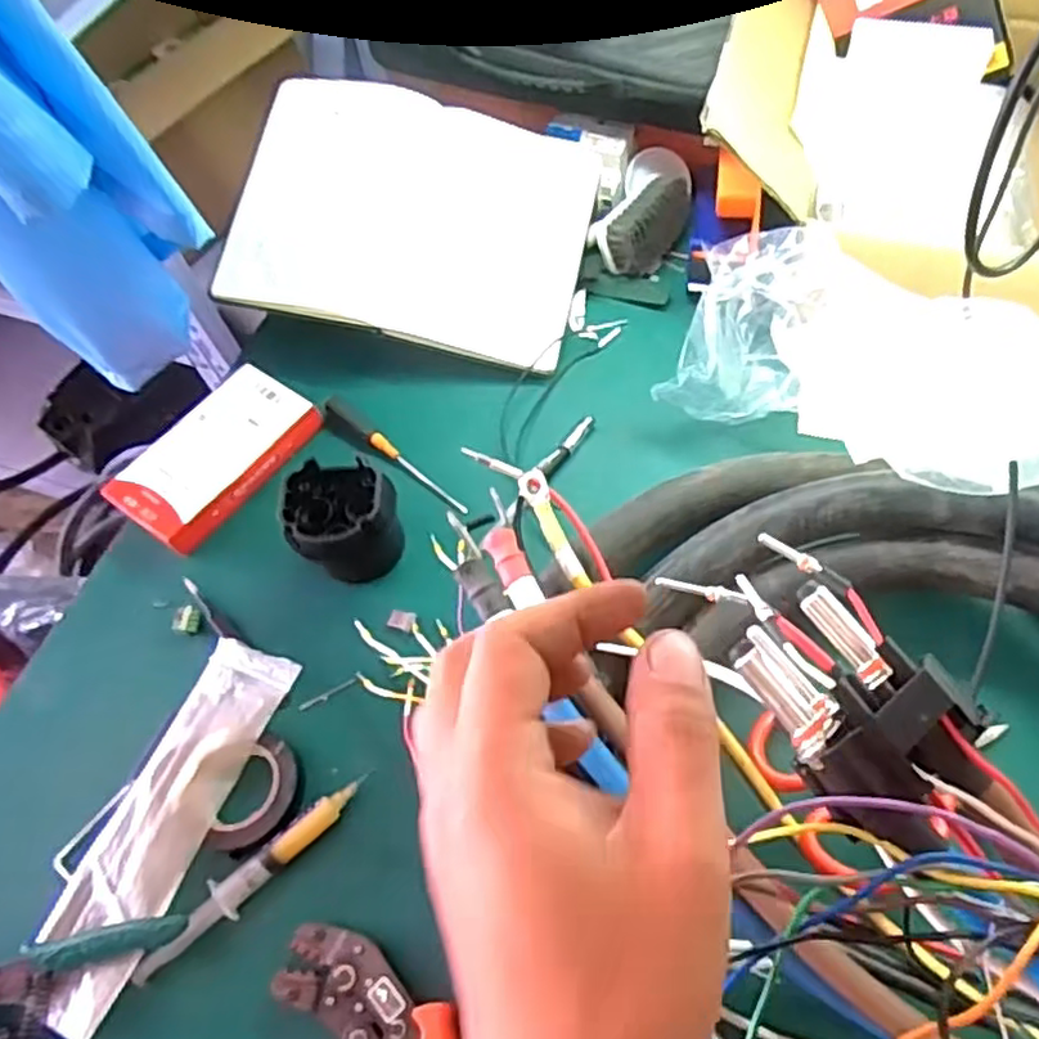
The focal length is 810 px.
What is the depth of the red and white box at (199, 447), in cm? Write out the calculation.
Edges: (140, 526), (289, 387)
Physical size parallel to the image plane ≈ 15.4 cm
Size in pixels = √((289 - 140)² + (526 - 387)²) = 204 px
Distance = focal length × physical size / size in pixels = 810 × 15.4 / 204 = 61.1 cm
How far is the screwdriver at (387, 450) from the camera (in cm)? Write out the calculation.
Edges: (323, 409), (468, 511)
Physical size parallel to the image plane ≈ 13.8 cm
Size in pixels = √((468 - 323)² + (511 - 409)²) = 177 px
Distance = focal length × physical size / size in pixels = 810 × 13.8 / 177 = 63.2 cm
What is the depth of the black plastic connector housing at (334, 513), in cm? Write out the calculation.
Edges: (279, 521), (400, 521)
Physical size parallel to the image plane ≈ 8.3 cm
Size in pixels = 400 - 279 = 121 px
Distance = focal length × physical size / size in pixels = 810 × 8.3 / 121 = 55.6 cm
